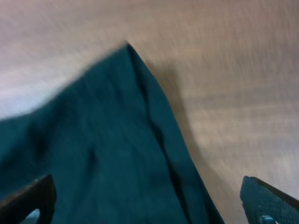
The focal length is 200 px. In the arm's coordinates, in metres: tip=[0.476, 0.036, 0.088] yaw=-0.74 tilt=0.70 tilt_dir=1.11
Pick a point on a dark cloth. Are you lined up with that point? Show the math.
Dark cloth: pixel (98, 143)
Spot straight below the gripper: (176, 173)
Offset right in the picture ≈ -0.082 m
Offset up in the picture ≈ 0.029 m
Picture right, in the arm's axes = (cos(yaw), sin(yaw)) = (cos(-0.74), sin(-0.74)) = (0.738, -0.674)
Picture up, in the arm's axes = (-sin(yaw), cos(yaw)) = (0.674, 0.738)
Move = offset right × picture right + offset up × picture up = -0.082 × (0.738, -0.674) + 0.029 × (0.674, 0.738) = (-0.041, 0.077) m
Goal = tip + move = (0.476, 0.036) + (-0.041, 0.077) = (0.435, 0.113) m
Length of the move = √((-0.041)² + 0.077²) = 0.087 m
Lined up (within 0.02 m)? 0.087 ≥ 0.02, so no
